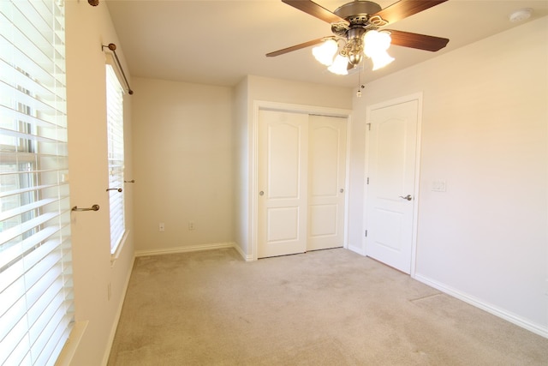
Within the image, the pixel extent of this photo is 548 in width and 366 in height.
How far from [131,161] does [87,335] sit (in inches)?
100

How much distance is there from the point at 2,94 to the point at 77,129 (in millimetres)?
575

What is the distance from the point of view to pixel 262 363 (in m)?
1.80

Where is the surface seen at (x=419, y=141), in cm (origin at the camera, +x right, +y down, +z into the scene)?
(166, -48, 308)

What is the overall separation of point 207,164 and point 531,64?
3680 mm

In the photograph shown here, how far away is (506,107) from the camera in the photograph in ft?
7.67

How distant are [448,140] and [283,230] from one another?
228cm

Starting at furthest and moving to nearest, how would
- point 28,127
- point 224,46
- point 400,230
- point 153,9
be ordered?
1. point 400,230
2. point 224,46
3. point 153,9
4. point 28,127

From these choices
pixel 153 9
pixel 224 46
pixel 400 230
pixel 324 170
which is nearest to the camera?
pixel 153 9

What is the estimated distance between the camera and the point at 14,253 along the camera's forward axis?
779 millimetres

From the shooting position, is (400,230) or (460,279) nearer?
(460,279)

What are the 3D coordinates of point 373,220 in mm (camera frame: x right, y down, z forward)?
(1395, 527, 3775)

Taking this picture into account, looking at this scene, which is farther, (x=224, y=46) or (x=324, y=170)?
(x=324, y=170)

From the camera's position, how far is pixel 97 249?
162cm

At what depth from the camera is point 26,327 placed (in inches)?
32.5

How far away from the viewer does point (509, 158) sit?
2.31 metres

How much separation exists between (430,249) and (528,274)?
0.87m

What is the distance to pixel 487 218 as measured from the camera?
247 centimetres

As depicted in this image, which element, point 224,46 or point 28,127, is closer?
point 28,127

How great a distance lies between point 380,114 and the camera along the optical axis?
3.62 m

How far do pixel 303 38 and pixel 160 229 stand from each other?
3.10 m

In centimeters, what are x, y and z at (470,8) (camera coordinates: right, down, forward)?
(143, -127, 197)

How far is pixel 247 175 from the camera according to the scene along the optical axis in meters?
3.64
